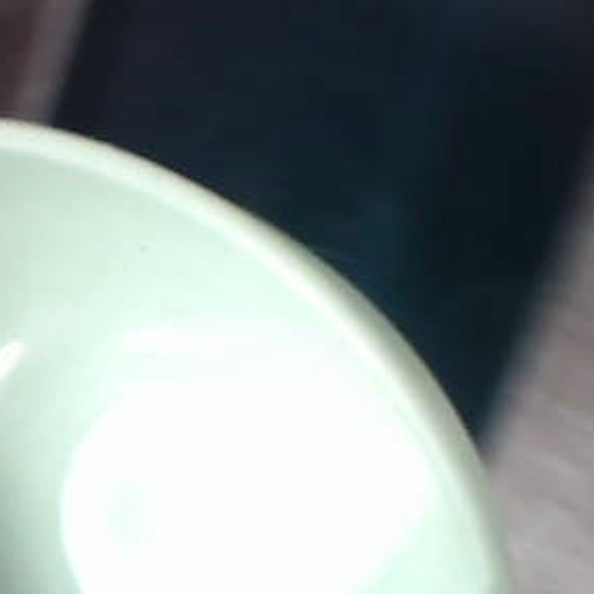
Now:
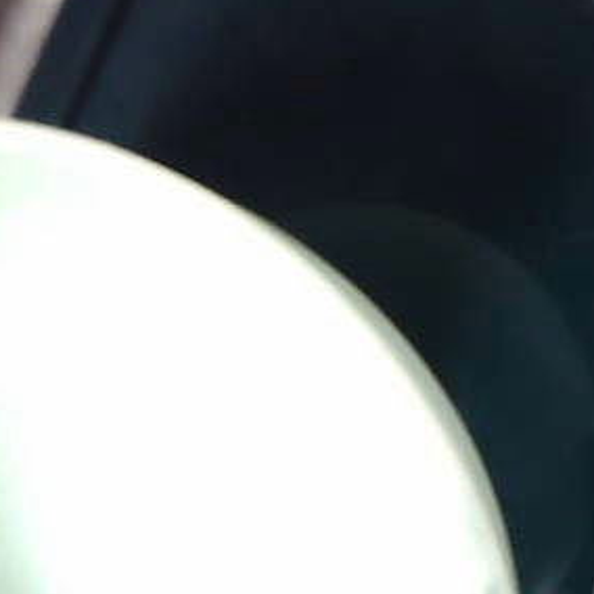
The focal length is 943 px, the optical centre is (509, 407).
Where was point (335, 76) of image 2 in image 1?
out of view
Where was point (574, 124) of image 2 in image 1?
out of view
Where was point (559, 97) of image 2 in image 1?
out of view
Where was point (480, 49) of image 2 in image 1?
out of view
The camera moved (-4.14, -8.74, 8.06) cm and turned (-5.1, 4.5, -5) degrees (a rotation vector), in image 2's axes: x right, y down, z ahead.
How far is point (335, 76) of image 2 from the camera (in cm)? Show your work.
In image 1: out of view, so can't triangulate
Depth ≈ 17.2 cm
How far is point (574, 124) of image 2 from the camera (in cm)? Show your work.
In image 1: out of view, so can't triangulate
Depth ≈ 16.8 cm
